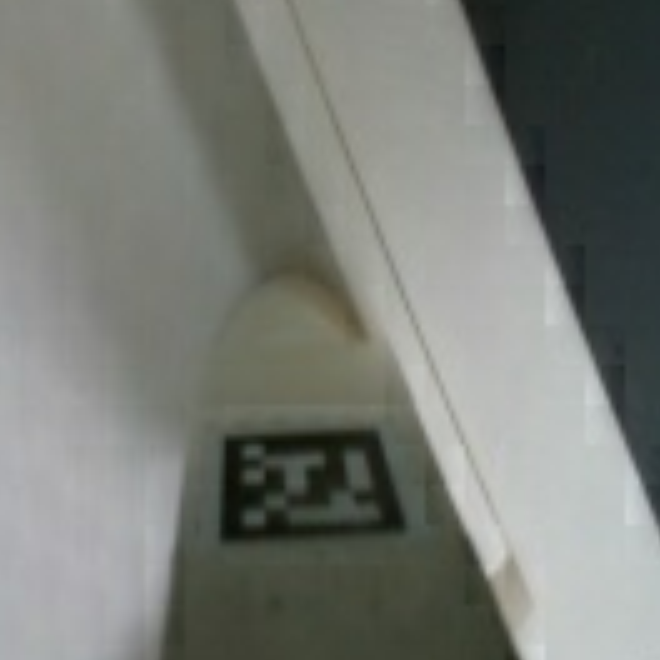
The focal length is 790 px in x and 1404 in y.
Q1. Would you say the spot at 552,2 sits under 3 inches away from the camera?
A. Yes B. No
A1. B. No

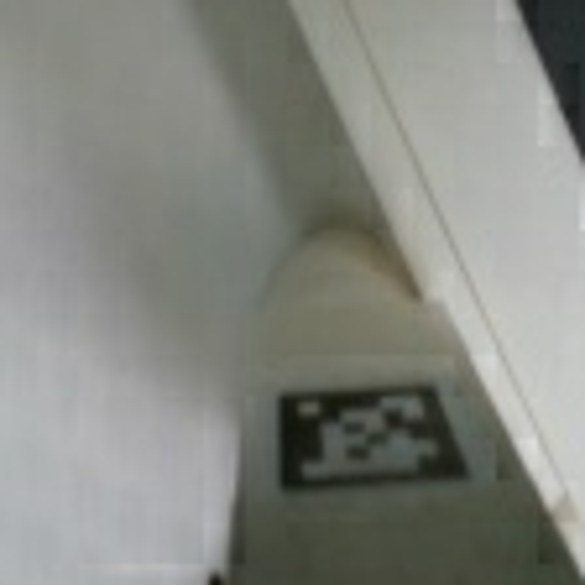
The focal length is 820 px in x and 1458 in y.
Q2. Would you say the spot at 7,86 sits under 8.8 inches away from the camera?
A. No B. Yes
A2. B. Yes

